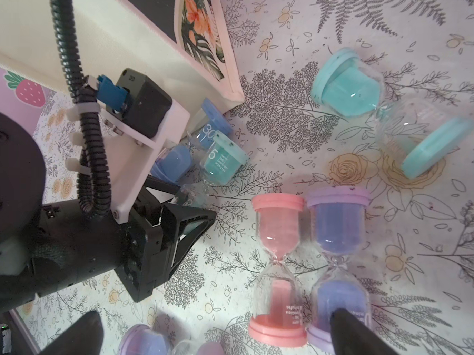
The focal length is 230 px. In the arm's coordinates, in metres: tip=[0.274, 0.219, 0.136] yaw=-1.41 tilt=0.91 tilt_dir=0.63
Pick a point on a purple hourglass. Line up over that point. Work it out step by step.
Purple hourglass: at (336, 258)
Spot straight below the gripper: (279, 303)
Offset right in the image ~ 0.042 m
Offset up in the image ~ 0.030 m
Image right, in the arm's axes = (cos(yaw), sin(yaw)) = (cos(-1.41), sin(-1.41)) = (0.160, -0.987)
Image up, in the arm's axes = (-sin(yaw), cos(yaw)) = (0.987, 0.160)
Move = offset right * image right + offset up * image up = 0.042 * (0.160, -0.987) + 0.030 * (0.987, 0.160) = (0.036, -0.037) m
Goal = tip + move = (0.274, 0.219) + (0.036, -0.037) = (0.310, 0.182) m
Length of the move = sqrt(0.036**2 + (-0.037)**2) = 0.052 m
Lined up before moving (within 0.02 m)? 0.052 >= 0.02, so no
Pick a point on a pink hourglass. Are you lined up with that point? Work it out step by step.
Pink hourglass: at (278, 263)
Spot straight below the gripper: (279, 303)
Offset right in the image ~ -0.001 m
Offset up in the image ~ 0.026 m
Image right, in the arm's axes = (cos(yaw), sin(yaw)) = (cos(-1.41), sin(-1.41)) = (0.160, -0.987)
Image up, in the arm's axes = (-sin(yaw), cos(yaw)) = (0.987, 0.160)
Move = offset right * image right + offset up * image up = -0.001 * (0.160, -0.987) + 0.026 * (0.987, 0.160) = (0.026, 0.005) m
Goal = tip + move = (0.274, 0.219) + (0.026, 0.005) = (0.300, 0.224) m
Length of the move = sqrt(0.026**2 + 0.005**2) = 0.026 m
Lined up (within 0.02 m)? 0.026 >= 0.02, so no
